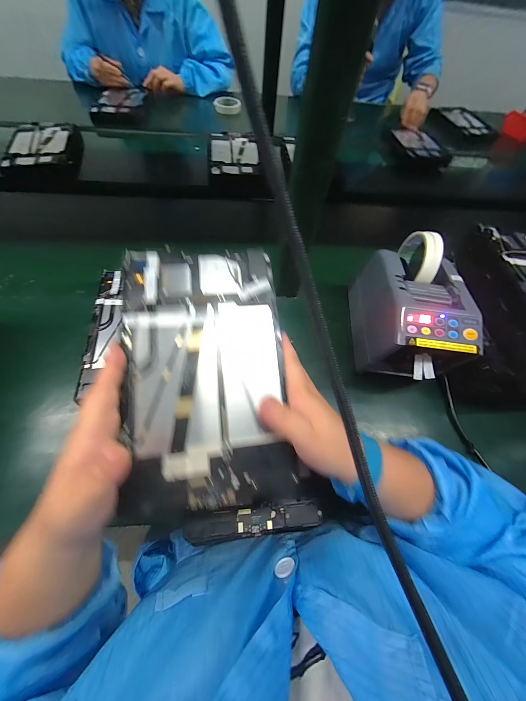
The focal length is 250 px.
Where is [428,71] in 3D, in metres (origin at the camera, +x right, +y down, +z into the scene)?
(0.662, -1.114, 0.980)

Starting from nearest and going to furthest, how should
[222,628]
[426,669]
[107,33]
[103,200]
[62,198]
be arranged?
[426,669]
[222,628]
[62,198]
[103,200]
[107,33]

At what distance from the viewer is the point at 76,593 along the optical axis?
0.18 metres

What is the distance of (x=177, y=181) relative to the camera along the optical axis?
114.4 centimetres

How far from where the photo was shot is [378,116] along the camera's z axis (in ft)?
3.76

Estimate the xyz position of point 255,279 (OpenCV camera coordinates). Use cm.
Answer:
(-0.8, -7.3, 25.5)

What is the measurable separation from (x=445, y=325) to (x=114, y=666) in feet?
1.36

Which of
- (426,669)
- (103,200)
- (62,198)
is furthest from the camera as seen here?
(103,200)

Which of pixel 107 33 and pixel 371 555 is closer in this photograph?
pixel 371 555

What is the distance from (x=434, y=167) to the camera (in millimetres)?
823

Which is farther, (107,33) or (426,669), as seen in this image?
(107,33)

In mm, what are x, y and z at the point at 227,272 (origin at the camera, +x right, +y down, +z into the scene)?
(-37, -82, 256)

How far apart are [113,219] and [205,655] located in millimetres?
828

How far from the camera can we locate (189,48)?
0.91 metres

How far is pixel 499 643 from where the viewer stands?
0.514ft

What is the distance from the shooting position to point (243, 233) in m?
0.78

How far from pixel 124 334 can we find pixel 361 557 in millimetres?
290

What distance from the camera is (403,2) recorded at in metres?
0.87

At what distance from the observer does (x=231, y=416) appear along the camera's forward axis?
22.2 cm

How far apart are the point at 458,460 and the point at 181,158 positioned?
141.2 centimetres

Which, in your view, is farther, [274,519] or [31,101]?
[31,101]

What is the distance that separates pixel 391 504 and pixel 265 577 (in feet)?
0.42

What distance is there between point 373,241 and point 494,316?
0.89 m
